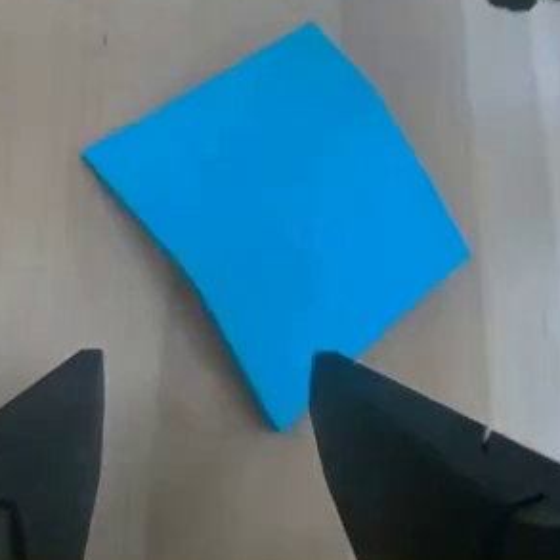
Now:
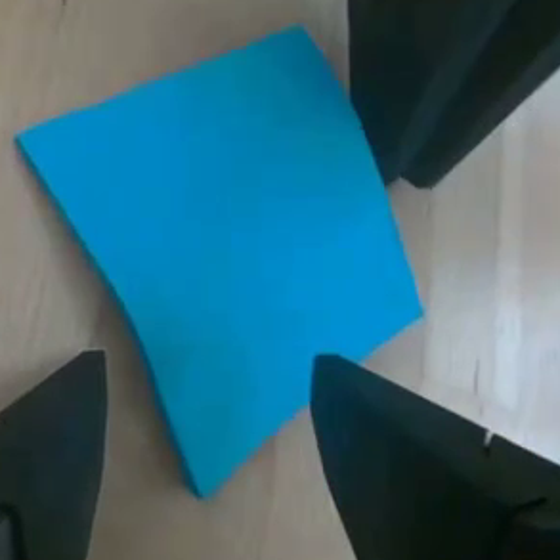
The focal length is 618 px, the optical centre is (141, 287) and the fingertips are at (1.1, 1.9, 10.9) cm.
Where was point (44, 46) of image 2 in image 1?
[93, 78]
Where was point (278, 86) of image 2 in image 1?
[299, 79]
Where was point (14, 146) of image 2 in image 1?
[81, 162]
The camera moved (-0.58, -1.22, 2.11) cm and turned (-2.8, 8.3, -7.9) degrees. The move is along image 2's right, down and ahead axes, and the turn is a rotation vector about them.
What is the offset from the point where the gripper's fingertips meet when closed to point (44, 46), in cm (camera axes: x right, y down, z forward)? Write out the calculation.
In image 1: (93, 78)
Lens distortion: small
Corrected for the turn = (93, 78) rotated by (2.8, -8.3, 7.9) degrees = (33, 28)
Shift in y = 28 − 46 = -18 px
Pixels from centre = 28 − 287 = -259 px
Depth = (focal length × move down − pixels from centre × move ahead) / shift = (618 × (-1.22) − (-259) × 2.11) / (-18) = (-753.96 − (-546.49)) / (-18) = -207.47 / (-18) = 11.5 cm
Right of the camera = (x − centre x) × depth / focal length = (44 − 141) × 11.5 / 618 = -1.8 cm
Down from the camera = (y − centre y) × depth / focal length = (46 − 287) × 11.5 / 618 = -4.5 cm
Offset = (right, down, depth) − fingertips = (-1.8, -4.5, 11.5) − (1.1, 1.9, 10.9) = (-2.9, -6.4, 0.6) cm
Between the fingers? no
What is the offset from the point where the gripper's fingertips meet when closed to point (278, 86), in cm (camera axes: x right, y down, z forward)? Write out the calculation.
In image 1: (299, 79)
Lens distortion: small
Corrected for the turn = (299, 79) rotated by (2.8, -8.3, 7.9) degrees = (237, 69)
Shift in x = 237 − 278 = -41 px
Pixels from centre = 237 − 141 = 96 px
Depth = (focal length × move right − pixels from centre × move ahead) / shift = (618 × (-0.58) − 96 × 2.11) / (-41) = (-358.44 − 202.56) / (-41) = -561 / (-41) = 13.7 cm
Right of the camera = (x − centre x) × depth / focal length = (278 − 141) × 13.7 / 618 = 3.0 cm
Down from the camera = (y − centre y) × depth / focal length = (86 − 287) × 13.7 / 618 = -4.5 cm
Offset = (right, down, depth) − fingertips = (3.0, -4.5, 13.7) − (1.1, 1.9, 10.9) = (1.9, -6.4, 2.8) cm
Between the fingers? no
